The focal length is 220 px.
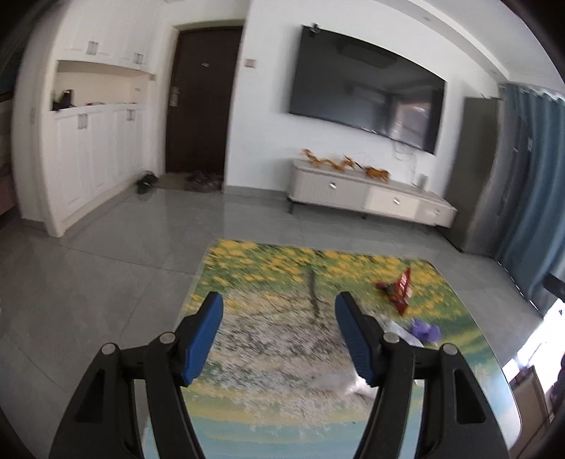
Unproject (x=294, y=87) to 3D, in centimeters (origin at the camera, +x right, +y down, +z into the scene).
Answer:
(11.9, -122.7, 145.5)

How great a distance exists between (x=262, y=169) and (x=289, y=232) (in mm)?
719

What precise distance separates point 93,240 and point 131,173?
112.6cm

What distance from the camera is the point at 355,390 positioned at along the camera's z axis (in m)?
0.208

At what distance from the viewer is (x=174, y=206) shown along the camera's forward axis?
65.30 inches

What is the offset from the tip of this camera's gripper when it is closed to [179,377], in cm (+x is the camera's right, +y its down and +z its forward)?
(-3.4, 1.3, -7.3)

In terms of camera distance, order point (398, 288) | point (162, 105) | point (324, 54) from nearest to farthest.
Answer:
point (398, 288)
point (324, 54)
point (162, 105)

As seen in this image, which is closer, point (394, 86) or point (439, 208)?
point (394, 86)

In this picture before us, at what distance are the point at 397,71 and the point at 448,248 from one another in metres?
1.797

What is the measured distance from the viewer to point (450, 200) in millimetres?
1865

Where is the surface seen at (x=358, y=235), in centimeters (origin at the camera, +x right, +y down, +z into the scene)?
(62.5, -2.3, 164.4)

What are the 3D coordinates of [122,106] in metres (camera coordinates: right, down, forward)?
(-1.506, -1.265, 1.378)

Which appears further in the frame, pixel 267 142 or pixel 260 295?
pixel 267 142

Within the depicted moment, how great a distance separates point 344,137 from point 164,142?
208.0 centimetres

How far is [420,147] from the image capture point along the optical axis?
168.3cm

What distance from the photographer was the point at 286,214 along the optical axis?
5.818 feet

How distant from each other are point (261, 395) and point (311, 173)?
1.578 m

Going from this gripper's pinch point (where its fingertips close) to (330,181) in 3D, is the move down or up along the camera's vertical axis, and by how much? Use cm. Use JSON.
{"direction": "up", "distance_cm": 48.2}

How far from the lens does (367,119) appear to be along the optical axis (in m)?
1.588

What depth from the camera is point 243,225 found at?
4.941 feet

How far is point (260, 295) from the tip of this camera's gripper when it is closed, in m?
0.228

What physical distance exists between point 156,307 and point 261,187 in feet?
4.756

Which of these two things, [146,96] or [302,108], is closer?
[302,108]

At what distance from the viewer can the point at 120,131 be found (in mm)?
1483

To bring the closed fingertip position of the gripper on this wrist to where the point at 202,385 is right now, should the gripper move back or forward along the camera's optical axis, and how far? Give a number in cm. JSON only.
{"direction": "forward", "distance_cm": 6.8}

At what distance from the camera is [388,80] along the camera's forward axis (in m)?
1.372

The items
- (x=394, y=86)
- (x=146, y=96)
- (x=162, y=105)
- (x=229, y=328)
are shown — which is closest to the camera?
(x=229, y=328)
